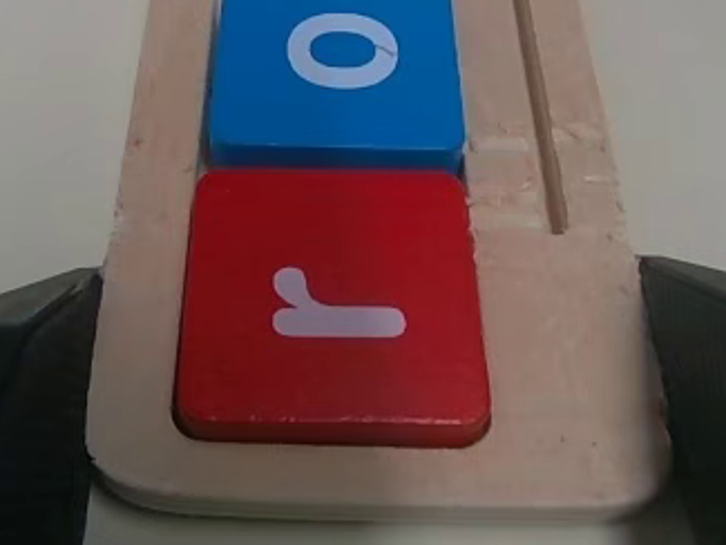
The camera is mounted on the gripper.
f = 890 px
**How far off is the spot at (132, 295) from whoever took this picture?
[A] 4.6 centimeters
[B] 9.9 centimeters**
B

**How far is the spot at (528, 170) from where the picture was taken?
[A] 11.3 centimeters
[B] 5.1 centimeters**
A

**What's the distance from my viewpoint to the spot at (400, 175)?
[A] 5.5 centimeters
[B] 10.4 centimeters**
B

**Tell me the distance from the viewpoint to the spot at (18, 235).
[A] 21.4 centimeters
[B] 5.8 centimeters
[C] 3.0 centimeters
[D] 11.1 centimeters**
D

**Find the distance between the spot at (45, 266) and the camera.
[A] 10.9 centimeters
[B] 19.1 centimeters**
A

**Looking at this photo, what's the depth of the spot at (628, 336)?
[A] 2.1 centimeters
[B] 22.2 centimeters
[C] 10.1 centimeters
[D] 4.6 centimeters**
C

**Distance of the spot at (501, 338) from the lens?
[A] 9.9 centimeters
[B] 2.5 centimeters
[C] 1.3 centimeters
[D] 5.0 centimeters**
A

